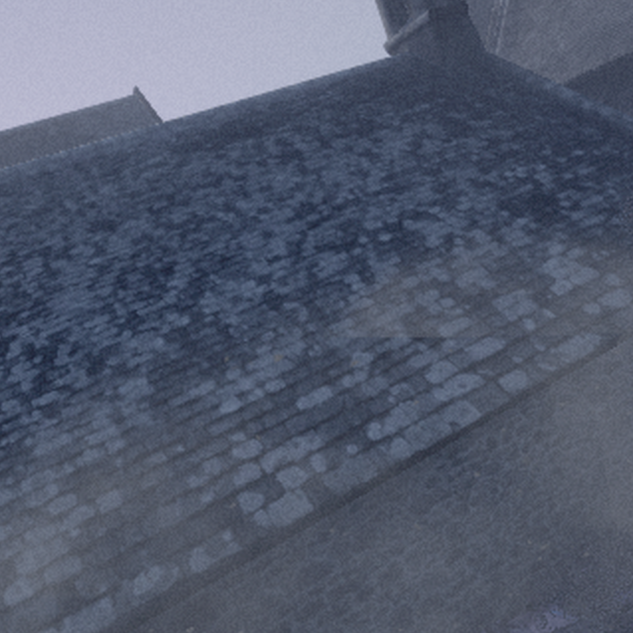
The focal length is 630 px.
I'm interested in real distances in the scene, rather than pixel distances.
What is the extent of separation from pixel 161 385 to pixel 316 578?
3168mm

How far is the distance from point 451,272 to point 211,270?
155 inches

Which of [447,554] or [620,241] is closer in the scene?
[447,554]

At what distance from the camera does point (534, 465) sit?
30.8 feet

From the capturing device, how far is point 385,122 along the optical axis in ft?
45.6

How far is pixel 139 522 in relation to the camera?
7291mm

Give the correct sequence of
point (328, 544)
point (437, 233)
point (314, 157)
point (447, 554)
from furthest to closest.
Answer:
point (314, 157)
point (437, 233)
point (447, 554)
point (328, 544)

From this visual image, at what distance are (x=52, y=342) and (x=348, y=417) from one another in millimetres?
4422

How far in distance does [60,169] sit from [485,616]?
10.7m

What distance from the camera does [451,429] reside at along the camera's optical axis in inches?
335

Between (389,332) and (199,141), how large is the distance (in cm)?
639

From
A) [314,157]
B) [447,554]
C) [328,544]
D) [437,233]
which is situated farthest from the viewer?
[314,157]

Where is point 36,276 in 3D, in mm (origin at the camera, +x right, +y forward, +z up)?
(-4637, 10029, 666)

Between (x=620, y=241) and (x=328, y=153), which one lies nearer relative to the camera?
(x=620, y=241)

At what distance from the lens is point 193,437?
26.6 ft

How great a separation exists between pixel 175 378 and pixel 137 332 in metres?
1.06

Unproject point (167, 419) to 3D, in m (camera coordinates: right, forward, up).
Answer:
(-2.00, 8.27, -1.35)

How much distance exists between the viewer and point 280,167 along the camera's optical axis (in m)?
12.5

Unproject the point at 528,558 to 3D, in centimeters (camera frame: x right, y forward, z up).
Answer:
(288, 928, -334)

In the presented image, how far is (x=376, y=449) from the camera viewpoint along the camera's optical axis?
822cm

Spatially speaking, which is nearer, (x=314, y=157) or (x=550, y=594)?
(x=550, y=594)

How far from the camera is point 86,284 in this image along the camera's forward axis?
9928 millimetres

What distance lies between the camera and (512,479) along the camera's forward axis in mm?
9185
